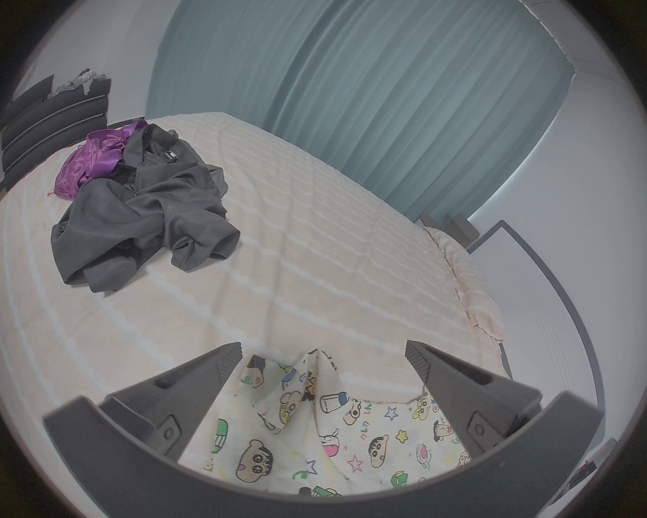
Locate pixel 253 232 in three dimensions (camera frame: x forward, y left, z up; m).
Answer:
(0.324, 0.134, 0.051)

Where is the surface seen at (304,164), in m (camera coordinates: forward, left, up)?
(0.721, 0.083, 0.422)

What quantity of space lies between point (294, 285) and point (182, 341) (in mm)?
186

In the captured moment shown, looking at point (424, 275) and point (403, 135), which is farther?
point (403, 135)

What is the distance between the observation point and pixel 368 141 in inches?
40.88

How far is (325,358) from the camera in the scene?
183 mm

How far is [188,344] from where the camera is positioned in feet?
0.527

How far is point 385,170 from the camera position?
114.5 centimetres

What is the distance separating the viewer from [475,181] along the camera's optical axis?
1047 millimetres

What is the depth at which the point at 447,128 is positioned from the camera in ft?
2.798

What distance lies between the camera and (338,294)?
1.086 ft

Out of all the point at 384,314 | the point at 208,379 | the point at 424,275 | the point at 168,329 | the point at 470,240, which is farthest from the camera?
the point at 470,240

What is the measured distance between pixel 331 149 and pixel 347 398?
133.5cm

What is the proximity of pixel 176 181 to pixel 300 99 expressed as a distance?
46.79 inches

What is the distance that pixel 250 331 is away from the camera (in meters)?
0.210

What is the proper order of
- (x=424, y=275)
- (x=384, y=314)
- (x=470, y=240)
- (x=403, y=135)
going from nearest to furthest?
(x=384, y=314), (x=424, y=275), (x=403, y=135), (x=470, y=240)

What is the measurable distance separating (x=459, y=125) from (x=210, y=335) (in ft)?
5.249

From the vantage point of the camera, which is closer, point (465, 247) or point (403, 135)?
point (403, 135)

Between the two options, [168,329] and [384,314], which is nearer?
[168,329]

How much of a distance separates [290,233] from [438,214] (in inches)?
58.67

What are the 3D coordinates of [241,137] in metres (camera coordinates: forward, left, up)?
(0.628, 0.355, 0.532)

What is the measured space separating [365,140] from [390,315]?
1.159 metres

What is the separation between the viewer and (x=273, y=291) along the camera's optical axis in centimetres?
26.6
